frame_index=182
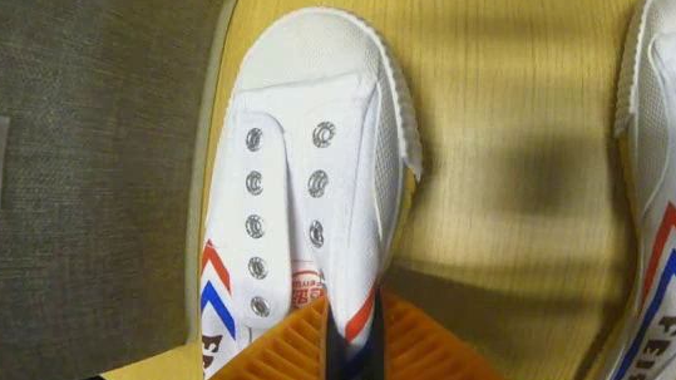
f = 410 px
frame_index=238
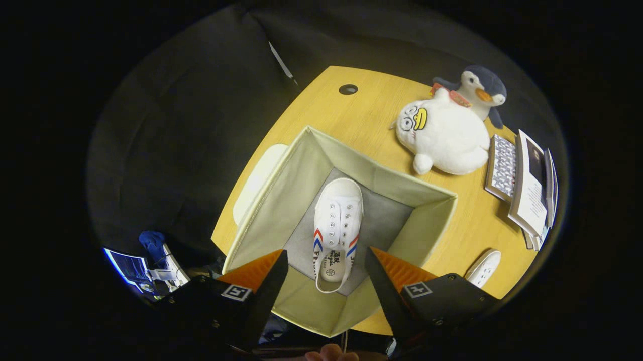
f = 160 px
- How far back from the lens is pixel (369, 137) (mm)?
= 339
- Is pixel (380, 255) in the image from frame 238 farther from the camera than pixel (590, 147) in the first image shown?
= no
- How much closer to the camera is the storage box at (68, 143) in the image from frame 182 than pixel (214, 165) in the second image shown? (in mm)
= 471
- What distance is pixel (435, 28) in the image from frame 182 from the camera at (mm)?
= 170
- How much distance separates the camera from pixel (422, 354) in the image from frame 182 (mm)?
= 108
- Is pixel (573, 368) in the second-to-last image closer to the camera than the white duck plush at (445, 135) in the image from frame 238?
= yes
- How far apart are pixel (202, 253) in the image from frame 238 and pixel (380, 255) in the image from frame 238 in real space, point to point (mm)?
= 1142
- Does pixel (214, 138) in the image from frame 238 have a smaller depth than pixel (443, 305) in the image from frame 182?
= no
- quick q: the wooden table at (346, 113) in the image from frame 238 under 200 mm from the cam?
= no
